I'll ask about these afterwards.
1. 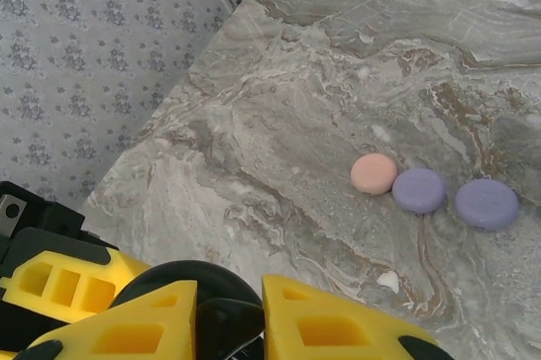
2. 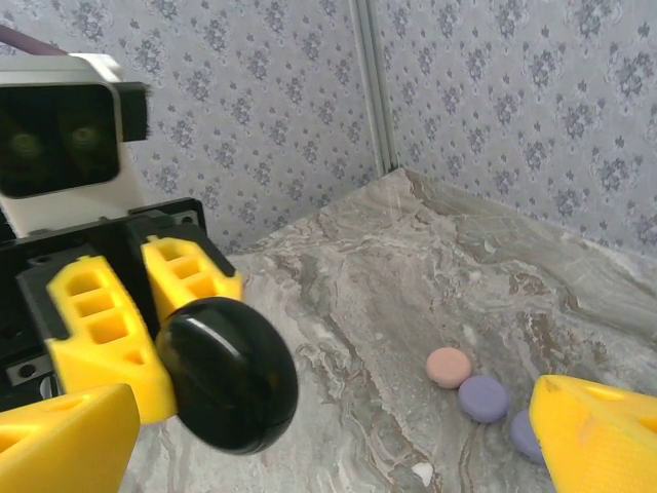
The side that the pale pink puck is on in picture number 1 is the right.
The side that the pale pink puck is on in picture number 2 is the right.
